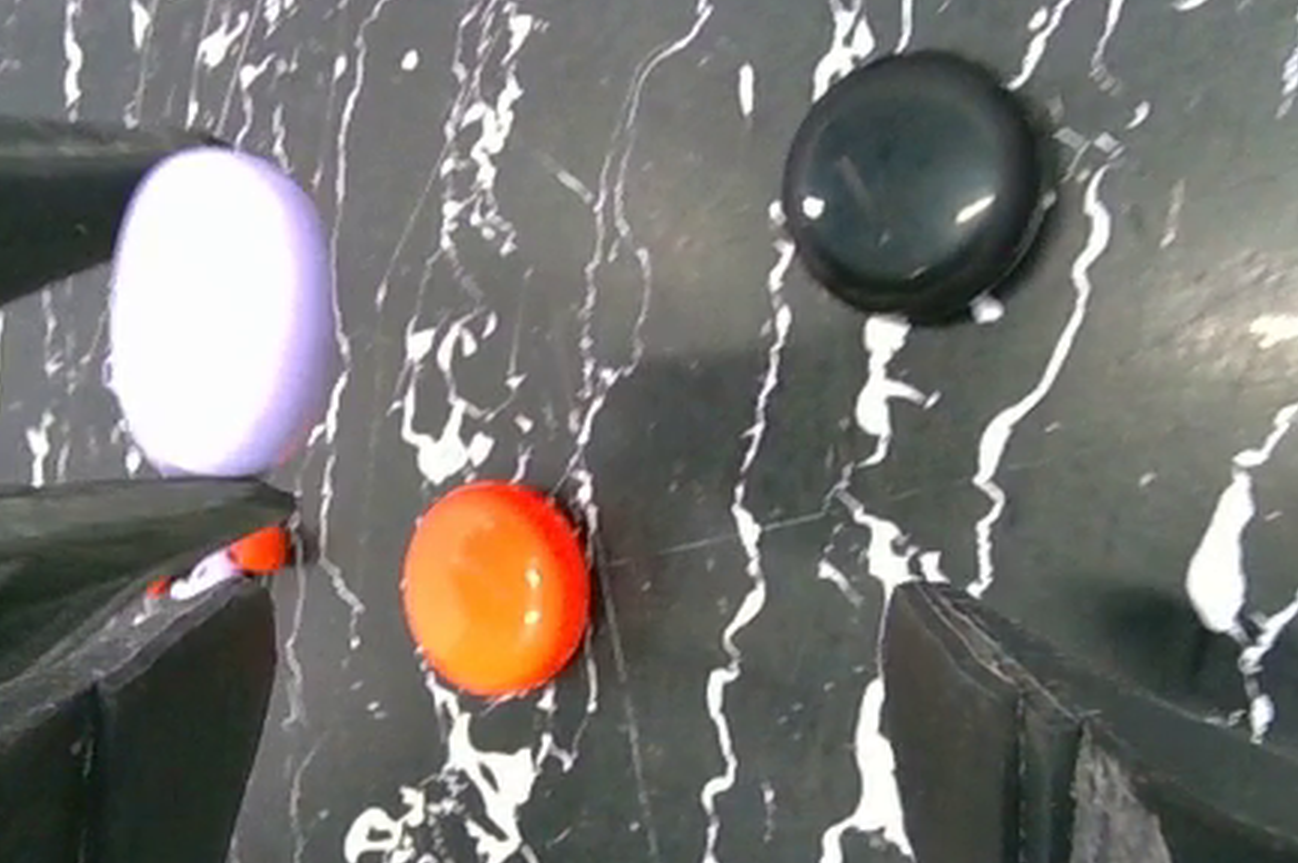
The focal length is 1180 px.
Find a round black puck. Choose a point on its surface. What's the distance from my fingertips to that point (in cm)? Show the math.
Where the fingertips would meet: pixel (576, 599), depth: about 14.9 cm
Round black puck: pixel (918, 187), depth: about 20.8 cm
Ahead = object depth - fingertip depth = 20.8 - 14.9 = 5.9 cm
Right of the fingertips: about 5.7 cm
Down from the fingertips: about -6.6 cm
Straight-line distance = sqrt(ahead^2 + right^2 + down^2) = sqrt(5.9^2 + 5.7^2 + (-6.6)^2) = 10.5 cm
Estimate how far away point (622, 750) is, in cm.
27.2
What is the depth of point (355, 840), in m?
0.32
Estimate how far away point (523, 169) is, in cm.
28.6
